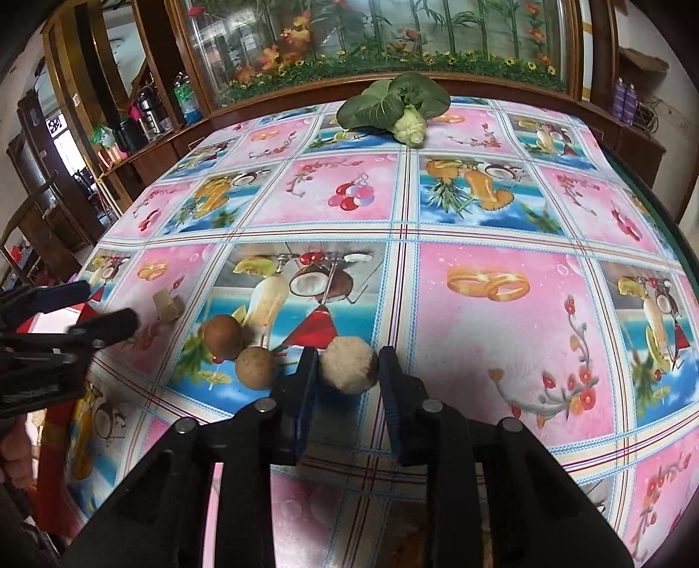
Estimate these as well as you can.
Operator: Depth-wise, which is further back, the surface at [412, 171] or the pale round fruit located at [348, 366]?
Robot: surface at [412, 171]
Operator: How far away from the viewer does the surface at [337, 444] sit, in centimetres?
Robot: 10.7
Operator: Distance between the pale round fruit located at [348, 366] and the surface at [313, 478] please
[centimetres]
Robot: 5.6
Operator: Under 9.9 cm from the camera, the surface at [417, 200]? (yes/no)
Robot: no
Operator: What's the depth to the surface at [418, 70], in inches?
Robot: 32.3
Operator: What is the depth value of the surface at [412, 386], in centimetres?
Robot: 9.1
